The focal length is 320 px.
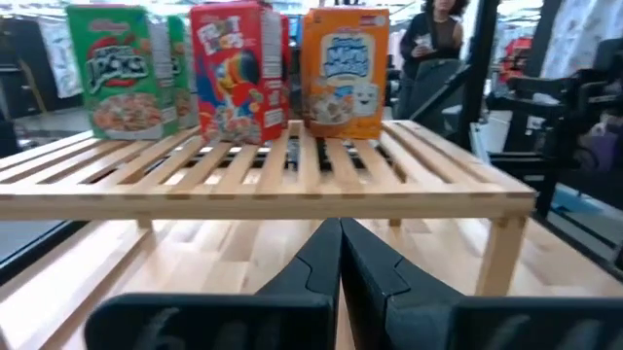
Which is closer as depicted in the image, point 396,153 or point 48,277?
point 396,153

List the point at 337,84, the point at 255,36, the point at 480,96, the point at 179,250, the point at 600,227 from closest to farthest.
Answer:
1. the point at 255,36
2. the point at 337,84
3. the point at 179,250
4. the point at 480,96
5. the point at 600,227

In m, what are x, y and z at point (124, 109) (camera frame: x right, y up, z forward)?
(-0.184, 0.066, 0.303)

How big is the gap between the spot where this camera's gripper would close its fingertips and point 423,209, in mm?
105

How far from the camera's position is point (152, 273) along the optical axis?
1.256 feet

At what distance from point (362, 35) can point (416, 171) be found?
0.141m

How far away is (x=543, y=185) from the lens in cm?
76.2

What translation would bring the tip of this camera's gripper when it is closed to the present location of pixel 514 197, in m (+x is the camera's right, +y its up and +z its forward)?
(0.116, 0.006, 0.086)

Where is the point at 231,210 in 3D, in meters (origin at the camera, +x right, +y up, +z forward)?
(-0.051, -0.021, 0.195)

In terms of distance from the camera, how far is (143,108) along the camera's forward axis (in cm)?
30.3

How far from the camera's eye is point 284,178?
22.2cm

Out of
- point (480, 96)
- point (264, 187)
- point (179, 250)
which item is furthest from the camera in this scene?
point (480, 96)

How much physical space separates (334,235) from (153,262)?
391mm

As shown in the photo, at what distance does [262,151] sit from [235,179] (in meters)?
0.084

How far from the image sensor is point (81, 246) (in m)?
0.431

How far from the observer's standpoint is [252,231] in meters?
0.480

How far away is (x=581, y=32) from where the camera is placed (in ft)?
8.532

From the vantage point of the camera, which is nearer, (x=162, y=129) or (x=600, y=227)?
(x=162, y=129)

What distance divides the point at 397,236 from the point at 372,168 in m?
0.264

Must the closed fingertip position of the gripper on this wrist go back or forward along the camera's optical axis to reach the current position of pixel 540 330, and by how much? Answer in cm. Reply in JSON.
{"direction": "back", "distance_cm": 7.4}

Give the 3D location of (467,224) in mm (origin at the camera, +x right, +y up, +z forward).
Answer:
(248, -75, 505)

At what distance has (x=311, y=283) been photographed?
6.1 centimetres

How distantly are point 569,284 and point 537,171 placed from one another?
18.80 inches

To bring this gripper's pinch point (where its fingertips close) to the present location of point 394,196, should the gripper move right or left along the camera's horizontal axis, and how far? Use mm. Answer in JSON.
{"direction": "right", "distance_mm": 40}

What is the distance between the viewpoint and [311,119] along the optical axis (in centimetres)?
32.5

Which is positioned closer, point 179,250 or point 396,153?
point 396,153

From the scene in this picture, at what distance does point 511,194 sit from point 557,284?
26.3 cm
